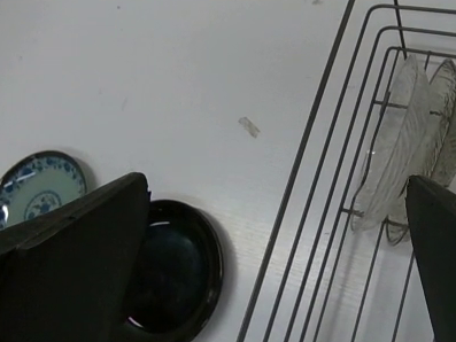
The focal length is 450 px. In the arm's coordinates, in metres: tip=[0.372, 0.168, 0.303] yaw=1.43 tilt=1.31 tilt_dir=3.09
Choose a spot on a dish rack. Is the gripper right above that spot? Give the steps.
Dish rack: pixel (334, 331)
Going straight down, the gripper lands at: (385, 277)
Offset right in the picture ≈ -0.047 m
Offset up in the picture ≈ -0.044 m
Picture right, in the arm's axes = (cos(yaw), sin(yaw)) = (cos(1.43), sin(1.43)) = (0.140, 0.990)
Picture up, in the arm's axes = (-sin(yaw), cos(yaw)) = (-0.990, 0.140)
Move = offset right · picture right + offset up · picture up = -0.047 · (0.140, 0.990) + (-0.044) · (-0.990, 0.140) = (0.037, -0.053) m
New position = tip + move = (0.372, 0.168) + (0.037, -0.053) = (0.409, 0.115) m
Length of the move = √(0.037² + (-0.053)²) = 0.065 m
Lined up (within 0.02 m)? 0.065 ≥ 0.02, so no
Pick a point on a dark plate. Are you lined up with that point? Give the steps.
Dark plate: pixel (174, 293)
Going straight down, the gripper lands at: (385, 277)
Offset right in the picture ≈ -0.204 m
Offset up in the picture ≈ -0.012 m
Picture right, in the arm's axes = (cos(yaw), sin(yaw)) = (cos(1.43), sin(1.43)) = (0.140, 0.990)
Picture up, in the arm's axes = (-sin(yaw), cos(yaw)) = (-0.990, 0.140)
Move = offset right · picture right + offset up · picture up = -0.204 · (0.140, 0.990) + (-0.012) · (-0.990, 0.140) = (-0.017, -0.204) m
New position = tip + move = (0.372, 0.168) + (-0.017, -0.204) = (0.355, -0.036) m
Length of the move = √((-0.017)² + (-0.204)²) = 0.205 m
Lined up (within 0.02 m)? 0.205 ≥ 0.02, so no
